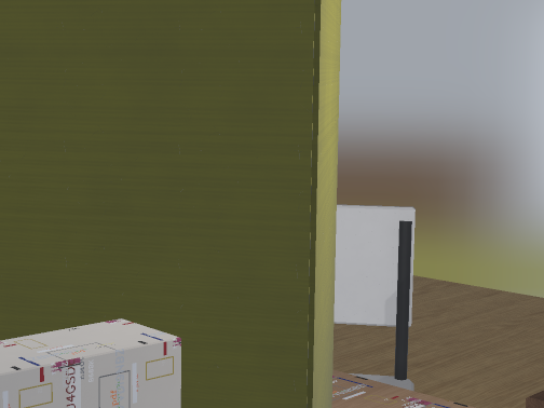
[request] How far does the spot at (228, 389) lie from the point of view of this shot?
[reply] approximately 650 millimetres
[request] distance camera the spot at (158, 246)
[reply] approximately 643 millimetres
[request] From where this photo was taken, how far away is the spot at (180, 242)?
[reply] approximately 641 millimetres
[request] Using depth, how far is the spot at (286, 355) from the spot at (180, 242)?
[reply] approximately 96 millimetres
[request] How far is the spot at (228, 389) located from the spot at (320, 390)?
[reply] approximately 108 millimetres
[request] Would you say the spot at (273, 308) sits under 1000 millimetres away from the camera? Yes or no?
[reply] yes
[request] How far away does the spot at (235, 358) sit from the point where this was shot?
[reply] approximately 647 millimetres
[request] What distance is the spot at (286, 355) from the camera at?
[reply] approximately 643 millimetres
